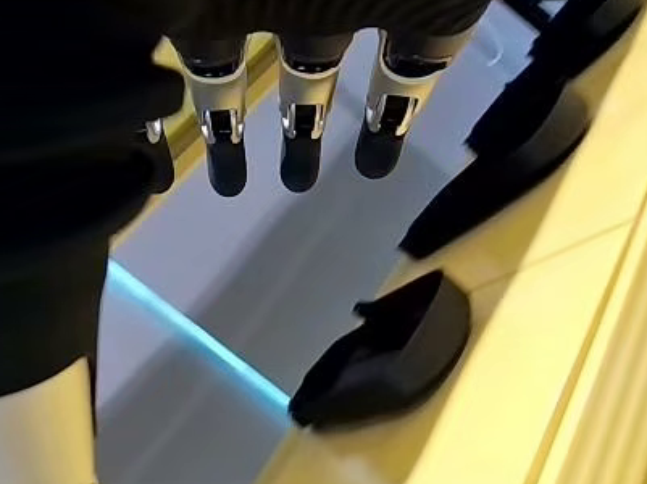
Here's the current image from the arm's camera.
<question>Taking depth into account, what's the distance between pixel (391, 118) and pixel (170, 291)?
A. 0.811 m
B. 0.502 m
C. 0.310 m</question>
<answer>A.</answer>
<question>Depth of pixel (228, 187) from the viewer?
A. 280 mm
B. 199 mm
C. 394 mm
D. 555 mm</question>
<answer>B.</answer>
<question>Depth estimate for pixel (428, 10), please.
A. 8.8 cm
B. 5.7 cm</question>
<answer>A.</answer>
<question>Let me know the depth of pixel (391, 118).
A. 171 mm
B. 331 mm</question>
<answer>A.</answer>
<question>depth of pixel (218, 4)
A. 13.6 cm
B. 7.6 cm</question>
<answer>B.</answer>
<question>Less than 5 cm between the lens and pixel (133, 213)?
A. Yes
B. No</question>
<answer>B.</answer>
